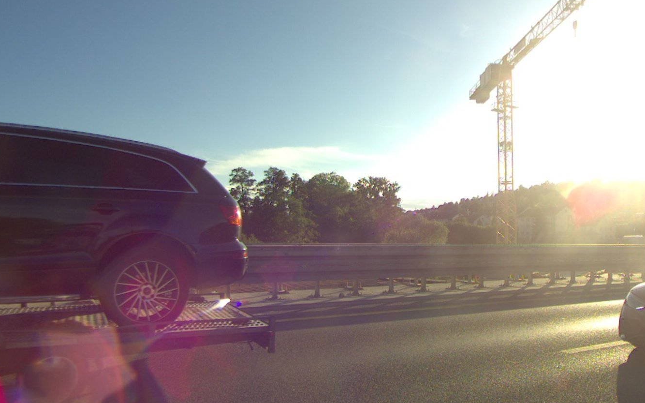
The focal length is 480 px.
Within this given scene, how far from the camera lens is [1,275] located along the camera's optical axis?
4.03 metres

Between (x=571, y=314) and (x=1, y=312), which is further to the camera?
(x=571, y=314)

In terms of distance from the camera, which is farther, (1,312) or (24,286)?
(1,312)

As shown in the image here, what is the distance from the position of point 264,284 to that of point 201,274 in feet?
2.15

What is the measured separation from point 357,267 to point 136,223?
6.99m

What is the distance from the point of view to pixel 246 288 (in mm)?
4957

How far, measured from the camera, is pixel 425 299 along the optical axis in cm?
1008

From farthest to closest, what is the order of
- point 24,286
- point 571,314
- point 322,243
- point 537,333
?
point 571,314, point 537,333, point 322,243, point 24,286

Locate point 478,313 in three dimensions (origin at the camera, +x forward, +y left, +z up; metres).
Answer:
(8.57, -2.91, -1.99)

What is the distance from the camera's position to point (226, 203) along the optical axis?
480 cm

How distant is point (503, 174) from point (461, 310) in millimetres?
62543

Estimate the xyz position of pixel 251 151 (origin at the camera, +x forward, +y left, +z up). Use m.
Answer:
(5.30, 0.76, 0.51)

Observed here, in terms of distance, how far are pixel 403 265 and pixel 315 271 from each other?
6497 millimetres

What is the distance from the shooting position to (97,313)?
498 cm

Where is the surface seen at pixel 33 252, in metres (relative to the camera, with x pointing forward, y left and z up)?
(4.06, 2.34, -0.40)

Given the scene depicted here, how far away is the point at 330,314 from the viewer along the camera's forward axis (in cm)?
523

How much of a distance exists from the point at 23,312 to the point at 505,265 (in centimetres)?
1137

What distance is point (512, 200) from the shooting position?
219 ft

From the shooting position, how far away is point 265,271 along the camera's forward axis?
5.01 meters

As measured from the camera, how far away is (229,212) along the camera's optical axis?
15.8 ft

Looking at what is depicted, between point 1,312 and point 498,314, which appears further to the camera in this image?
point 498,314

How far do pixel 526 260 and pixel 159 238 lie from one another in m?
11.5

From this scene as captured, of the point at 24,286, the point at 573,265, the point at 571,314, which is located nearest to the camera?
the point at 24,286
